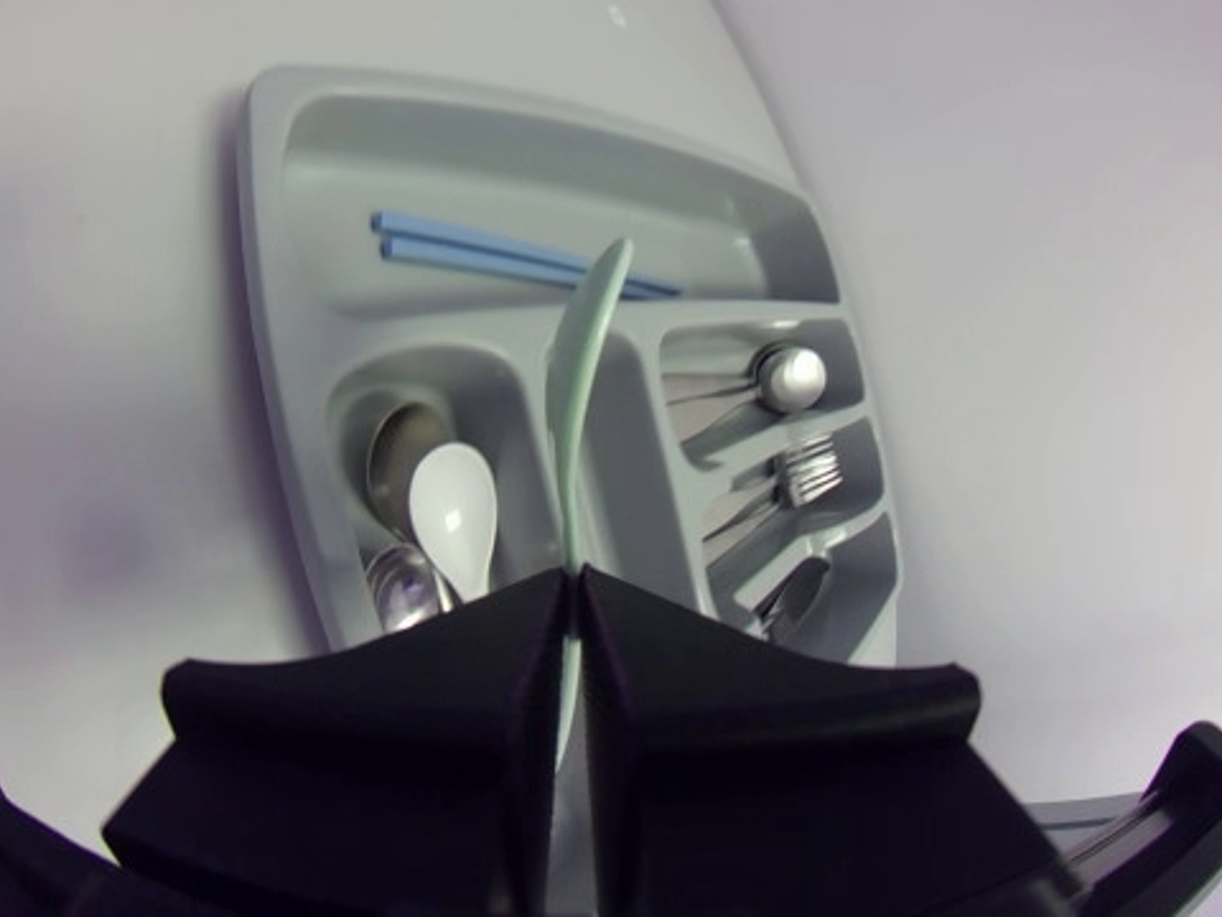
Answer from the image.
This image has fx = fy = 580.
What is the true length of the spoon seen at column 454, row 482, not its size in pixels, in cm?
around 4.2 cm

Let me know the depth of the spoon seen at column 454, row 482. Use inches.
around 6.4 in

